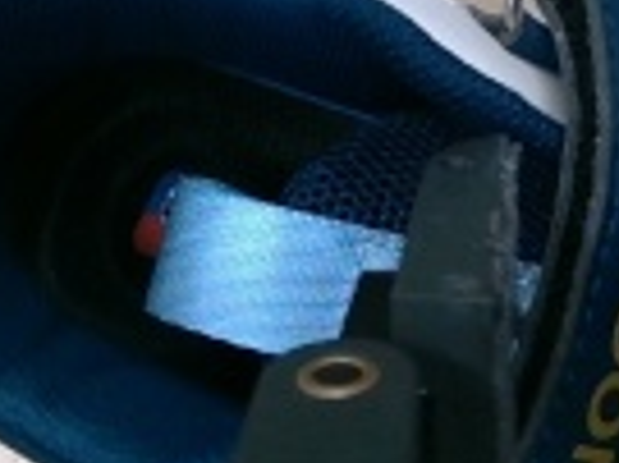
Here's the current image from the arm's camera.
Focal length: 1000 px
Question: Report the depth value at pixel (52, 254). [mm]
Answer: 140

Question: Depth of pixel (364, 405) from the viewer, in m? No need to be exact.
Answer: 0.07

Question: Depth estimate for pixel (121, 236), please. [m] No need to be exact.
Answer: 0.15

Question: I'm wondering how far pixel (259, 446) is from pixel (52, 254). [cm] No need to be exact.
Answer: 8

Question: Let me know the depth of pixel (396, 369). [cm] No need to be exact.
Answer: 7

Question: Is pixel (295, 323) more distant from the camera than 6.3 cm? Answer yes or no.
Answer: Yes

